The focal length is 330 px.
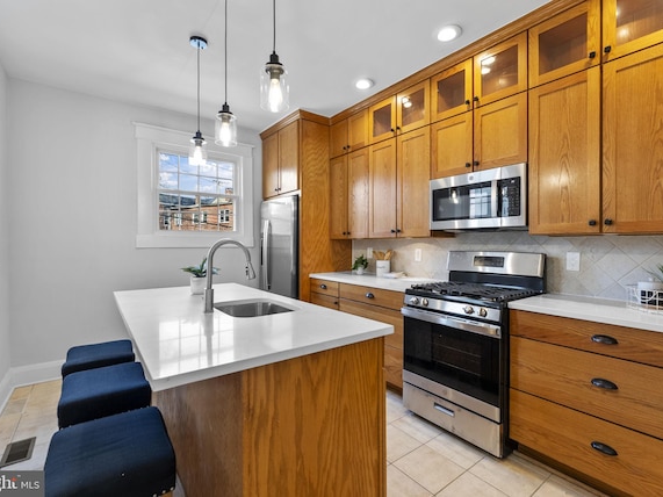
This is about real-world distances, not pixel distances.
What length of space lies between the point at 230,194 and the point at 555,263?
3.39 metres

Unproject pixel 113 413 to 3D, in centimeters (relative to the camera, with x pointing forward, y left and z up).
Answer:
(147, 96, -73)

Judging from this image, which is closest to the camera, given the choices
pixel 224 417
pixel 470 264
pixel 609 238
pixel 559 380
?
pixel 224 417

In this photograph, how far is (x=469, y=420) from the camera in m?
2.02

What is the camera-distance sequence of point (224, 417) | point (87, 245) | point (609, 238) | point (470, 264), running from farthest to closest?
1. point (87, 245)
2. point (470, 264)
3. point (609, 238)
4. point (224, 417)

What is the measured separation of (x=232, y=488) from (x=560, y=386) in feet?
5.29

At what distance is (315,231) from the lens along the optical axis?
3594 mm

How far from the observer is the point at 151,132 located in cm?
348

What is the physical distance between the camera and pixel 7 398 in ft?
8.83

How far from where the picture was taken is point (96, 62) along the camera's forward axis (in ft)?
8.63

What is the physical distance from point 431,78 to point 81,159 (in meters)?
3.23

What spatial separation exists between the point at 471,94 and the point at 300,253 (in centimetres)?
209

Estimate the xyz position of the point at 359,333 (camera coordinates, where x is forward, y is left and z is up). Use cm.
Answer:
(125, -10, -32)

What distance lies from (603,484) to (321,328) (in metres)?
1.63

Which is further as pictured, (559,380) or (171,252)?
(171,252)

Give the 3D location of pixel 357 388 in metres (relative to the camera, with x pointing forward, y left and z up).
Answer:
(1.27, -0.10, -0.53)

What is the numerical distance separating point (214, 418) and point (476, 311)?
1529 millimetres

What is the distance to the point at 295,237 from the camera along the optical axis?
353 cm

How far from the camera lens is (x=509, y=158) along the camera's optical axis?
7.17 feet

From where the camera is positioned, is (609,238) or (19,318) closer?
(609,238)

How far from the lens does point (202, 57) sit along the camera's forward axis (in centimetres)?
252

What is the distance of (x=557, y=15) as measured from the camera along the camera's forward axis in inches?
75.9
